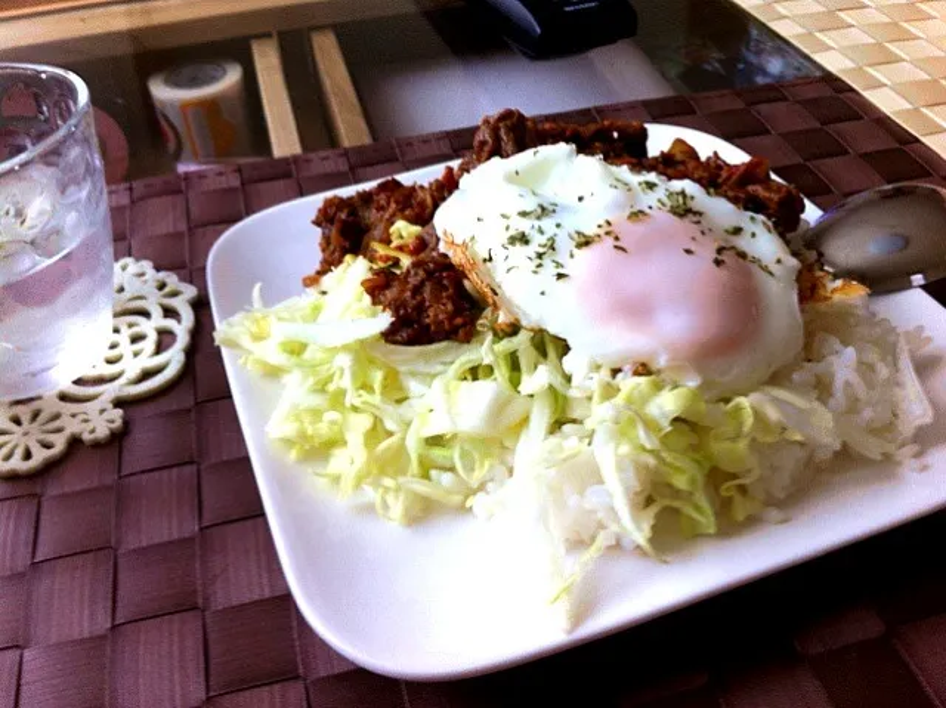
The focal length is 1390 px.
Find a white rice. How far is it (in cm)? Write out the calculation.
Location: (819, 371)
Edges: (478, 513), (926, 345)
Size in the image = √((926 - 478)² + (513 - 345)²) = 478 px
Actual size ≈ 12.0 cm
Depth = focal length × actual size / size in the image = 1390 × 12.0 / 478 = 34.9 cm
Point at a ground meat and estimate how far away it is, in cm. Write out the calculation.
Location: (507, 136)
Edges: (308, 278), (764, 163)
Size in the image = √((764 - 308)² + (278 - 163)²) = 470 px
Actual size ≈ 14.0 cm
Depth = focal length × actual size / size in the image = 1390 × 14.0 / 470 = 41.4 cm
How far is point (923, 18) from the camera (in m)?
0.58
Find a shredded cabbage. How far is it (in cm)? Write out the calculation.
Location: (518, 426)
Edges: (216, 337), (890, 450)
Size in the image = √((890 - 216)² + (450 - 337)²) = 683 px
Actual size ≈ 17.4 cm
Depth = focal length × actual size / size in the image = 1390 × 17.4 / 683 = 35.4 cm
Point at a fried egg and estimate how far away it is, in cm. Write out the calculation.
Location: (627, 268)
Edges: (447, 200), (801, 333)
Size in the image = √((801 - 447)² + (333 - 200)²) = 378 px
Actual size ≈ 9.9 cm
Depth = focal length × actual size / size in the image = 1390 × 9.9 / 378 = 36.4 cm
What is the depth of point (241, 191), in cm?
48.7
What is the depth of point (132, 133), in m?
0.55
